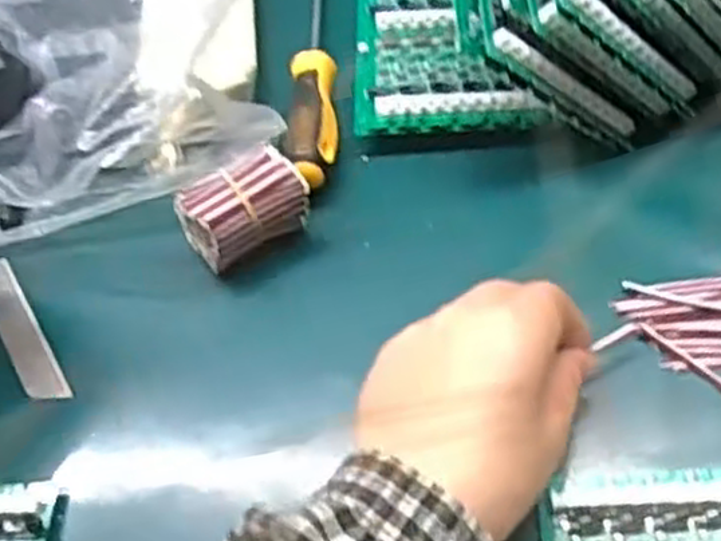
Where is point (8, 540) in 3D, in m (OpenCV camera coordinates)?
(-0.143, 0.110, 0.396)

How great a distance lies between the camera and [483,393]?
0.32 metres

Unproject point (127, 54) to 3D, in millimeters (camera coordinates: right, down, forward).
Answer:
(-112, -105, 464)

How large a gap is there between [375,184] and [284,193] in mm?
59

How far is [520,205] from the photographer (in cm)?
47.4

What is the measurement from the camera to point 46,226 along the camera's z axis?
488 mm

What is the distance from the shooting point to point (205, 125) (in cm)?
44.6

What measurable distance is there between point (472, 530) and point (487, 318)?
0.07m

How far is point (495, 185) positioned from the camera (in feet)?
1.59

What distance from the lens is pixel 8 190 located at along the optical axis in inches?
18.16

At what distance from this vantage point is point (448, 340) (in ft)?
1.09

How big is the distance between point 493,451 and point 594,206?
0.20 m

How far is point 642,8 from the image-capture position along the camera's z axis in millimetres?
437

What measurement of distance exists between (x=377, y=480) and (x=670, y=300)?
18.2 cm

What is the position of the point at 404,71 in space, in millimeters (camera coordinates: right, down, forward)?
(23, -105, 502)

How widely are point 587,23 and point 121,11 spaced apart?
272mm

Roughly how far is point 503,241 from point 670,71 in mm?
114

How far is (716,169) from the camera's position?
468 mm
